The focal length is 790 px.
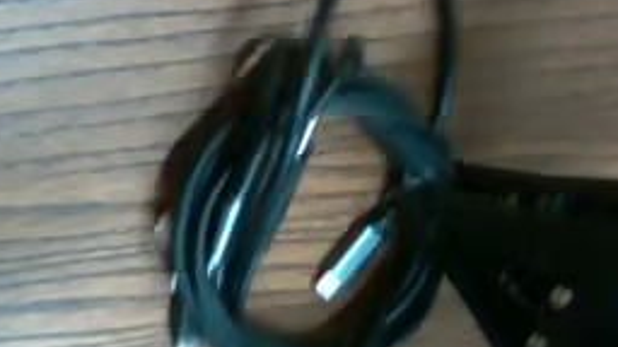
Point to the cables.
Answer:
[312,220]

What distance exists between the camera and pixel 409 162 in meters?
0.28

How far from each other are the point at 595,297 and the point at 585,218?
2.5 cm

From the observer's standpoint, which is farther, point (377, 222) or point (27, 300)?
point (377, 222)

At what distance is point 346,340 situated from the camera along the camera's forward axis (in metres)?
0.29

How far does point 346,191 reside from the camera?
10.72 inches

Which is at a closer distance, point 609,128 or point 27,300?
point 27,300

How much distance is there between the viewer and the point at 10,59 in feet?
0.67

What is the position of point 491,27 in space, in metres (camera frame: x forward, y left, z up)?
(0.287, -0.060, 0.049)

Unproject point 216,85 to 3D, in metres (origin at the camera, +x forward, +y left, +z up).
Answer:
(0.239, 0.029, 0.026)

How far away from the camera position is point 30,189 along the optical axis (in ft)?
0.71

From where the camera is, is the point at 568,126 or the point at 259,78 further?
the point at 568,126

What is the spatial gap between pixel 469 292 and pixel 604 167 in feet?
0.33

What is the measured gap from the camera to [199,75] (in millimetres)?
235

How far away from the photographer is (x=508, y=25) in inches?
11.44

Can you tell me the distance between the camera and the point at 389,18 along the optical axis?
0.27m

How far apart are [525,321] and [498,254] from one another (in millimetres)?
22

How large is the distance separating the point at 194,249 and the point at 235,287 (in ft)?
0.07
